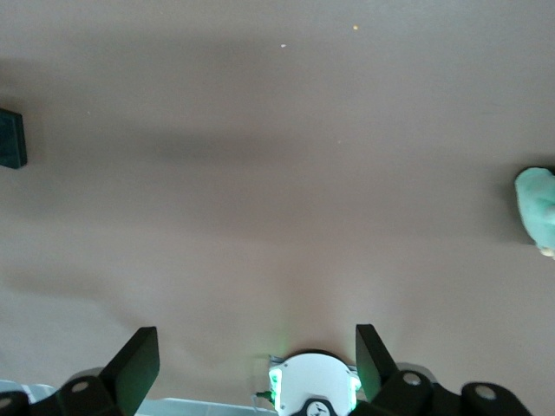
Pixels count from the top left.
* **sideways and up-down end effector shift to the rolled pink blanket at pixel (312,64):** No rolled pink blanket in view
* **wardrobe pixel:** No wardrobe in view
